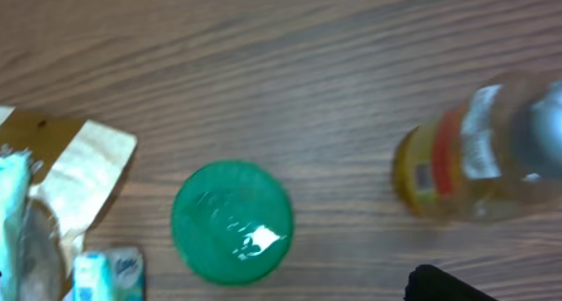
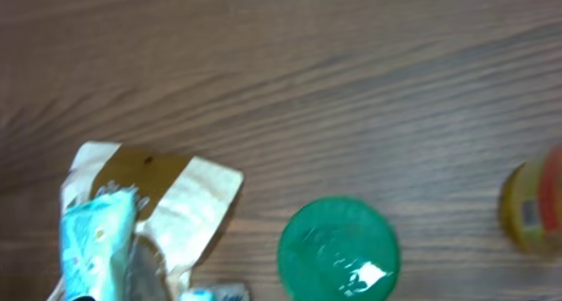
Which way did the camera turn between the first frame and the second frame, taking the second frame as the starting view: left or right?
Right.
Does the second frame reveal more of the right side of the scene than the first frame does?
No.
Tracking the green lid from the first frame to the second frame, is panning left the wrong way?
Yes.
